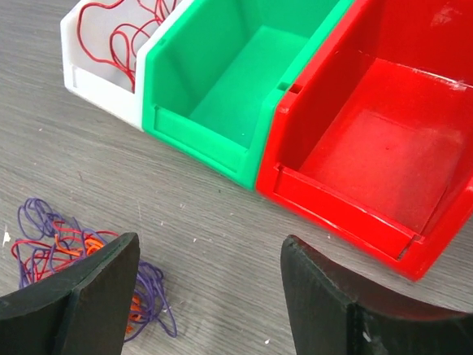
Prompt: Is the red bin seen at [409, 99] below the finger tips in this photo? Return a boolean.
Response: False

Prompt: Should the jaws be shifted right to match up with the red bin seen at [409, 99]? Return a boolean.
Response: True

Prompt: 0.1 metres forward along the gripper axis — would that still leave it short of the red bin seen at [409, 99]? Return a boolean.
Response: True

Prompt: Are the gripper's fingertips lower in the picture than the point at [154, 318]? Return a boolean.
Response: False

